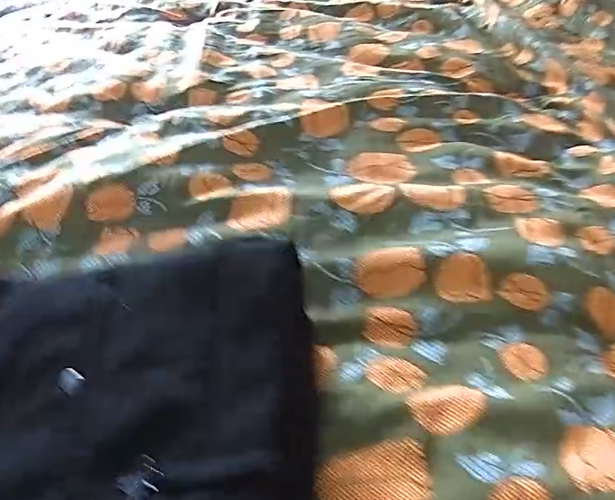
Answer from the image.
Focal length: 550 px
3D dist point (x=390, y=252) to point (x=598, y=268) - 163 mm
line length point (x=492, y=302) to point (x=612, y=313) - 94 mm
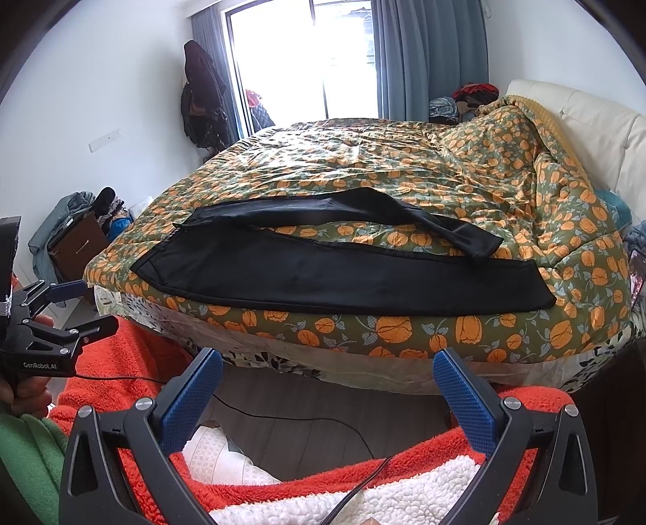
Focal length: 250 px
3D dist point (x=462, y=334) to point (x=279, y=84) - 3100 mm
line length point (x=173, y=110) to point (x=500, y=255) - 2883 mm
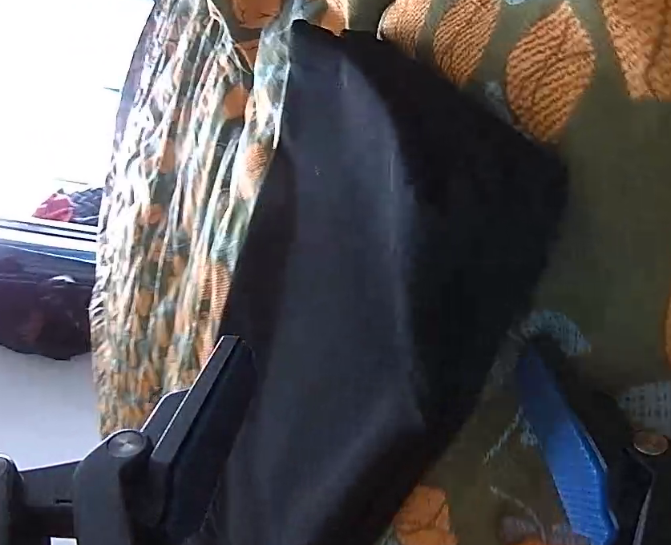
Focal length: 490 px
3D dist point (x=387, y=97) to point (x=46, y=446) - 2779 mm
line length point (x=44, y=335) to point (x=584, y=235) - 3074 mm
